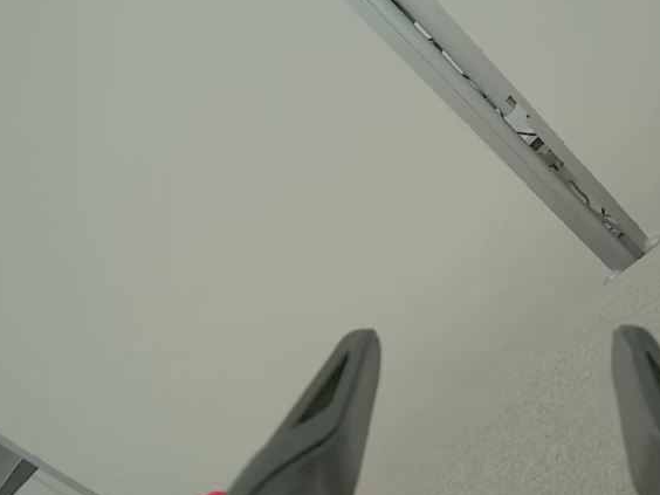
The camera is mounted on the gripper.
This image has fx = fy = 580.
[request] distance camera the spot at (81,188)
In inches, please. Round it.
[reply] 34
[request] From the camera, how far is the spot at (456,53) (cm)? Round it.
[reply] 64
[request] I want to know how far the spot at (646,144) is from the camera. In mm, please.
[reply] 620
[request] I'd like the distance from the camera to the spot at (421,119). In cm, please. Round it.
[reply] 69
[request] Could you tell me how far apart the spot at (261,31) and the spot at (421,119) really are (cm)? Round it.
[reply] 20
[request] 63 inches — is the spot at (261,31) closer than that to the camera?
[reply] yep
